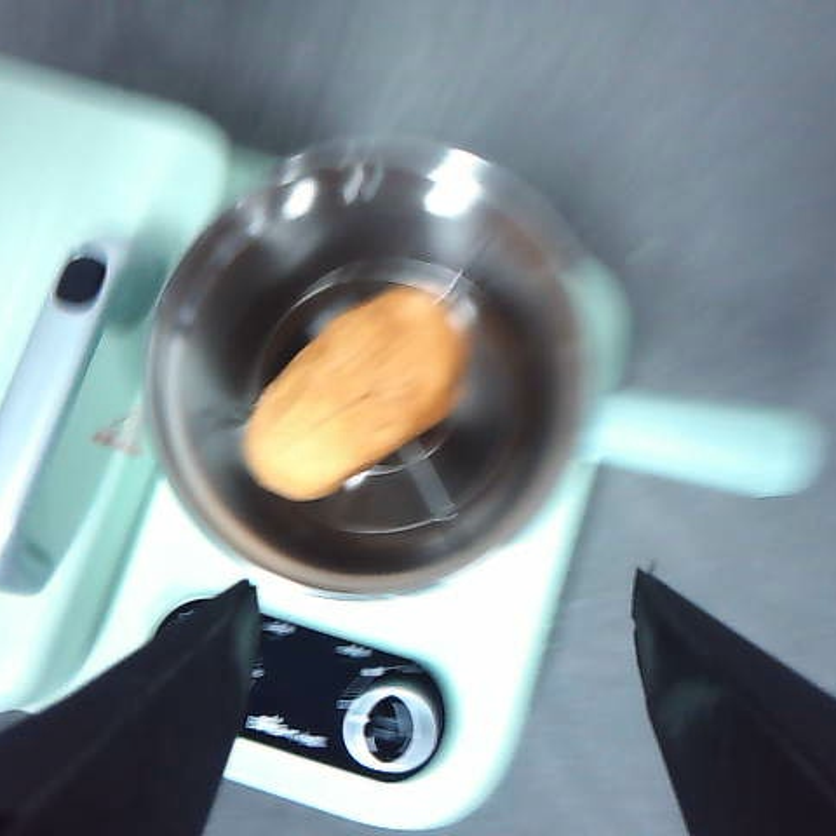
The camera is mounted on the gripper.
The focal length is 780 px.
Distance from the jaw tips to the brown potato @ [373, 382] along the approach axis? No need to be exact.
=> 0.15 metres
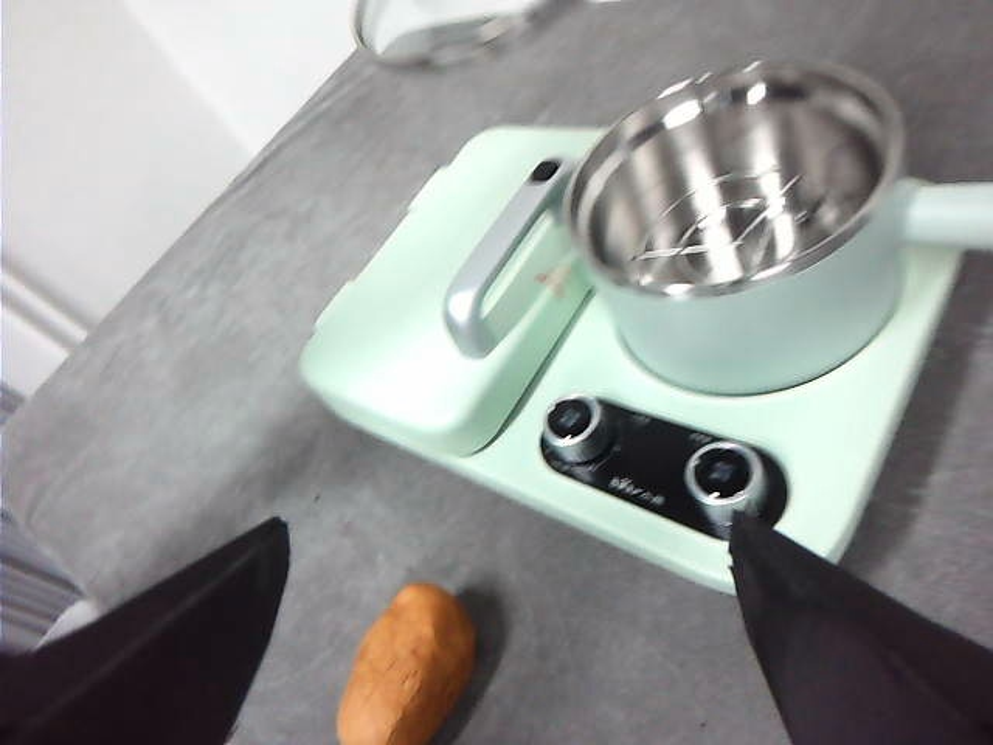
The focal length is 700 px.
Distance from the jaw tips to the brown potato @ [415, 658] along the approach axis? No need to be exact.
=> 0.18 metres
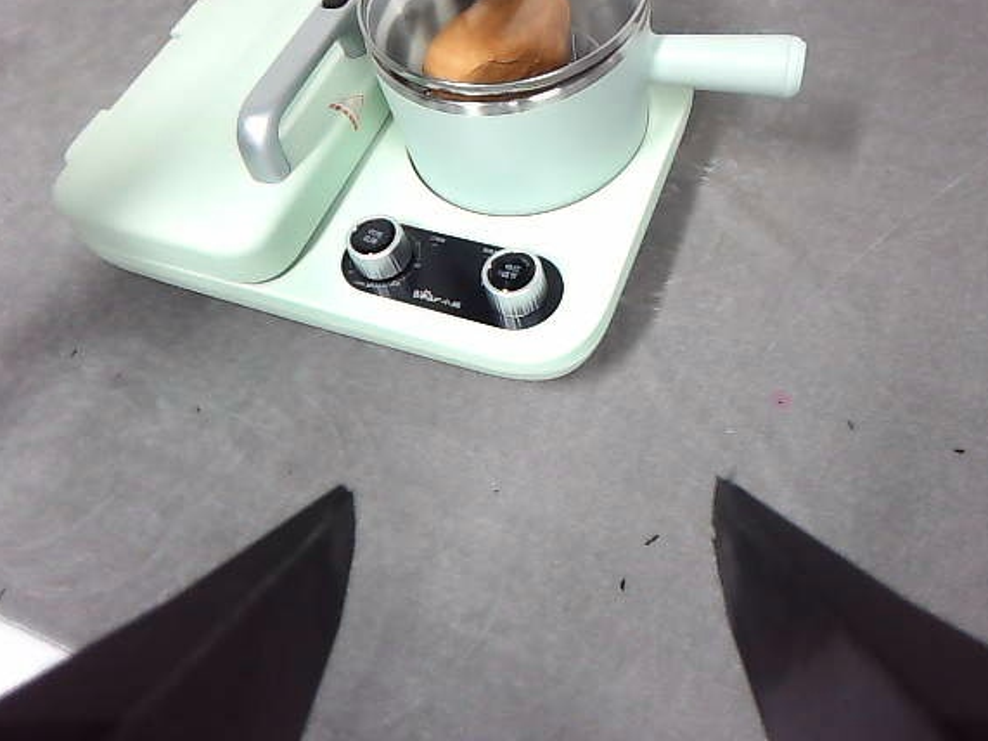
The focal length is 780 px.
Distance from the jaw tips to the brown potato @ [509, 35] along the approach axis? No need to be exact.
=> 0.34 metres
